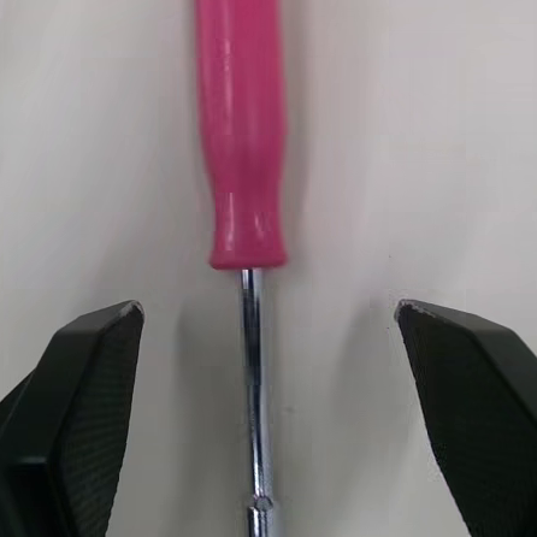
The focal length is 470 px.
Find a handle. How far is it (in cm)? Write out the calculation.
Pixel: (239, 11)
Edge pixels: (200, 126), (284, 121)
Span in the image = sqrt((284 - 200)**2 + (126 - 121)**2) = 84 px
Real span ~ 1.9 cm
Distance = focal length * real span / span in the image = 470 * 1.9 / 84 = 10.6 cm
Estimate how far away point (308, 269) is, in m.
0.113
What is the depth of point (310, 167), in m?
0.114
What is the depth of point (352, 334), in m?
0.112
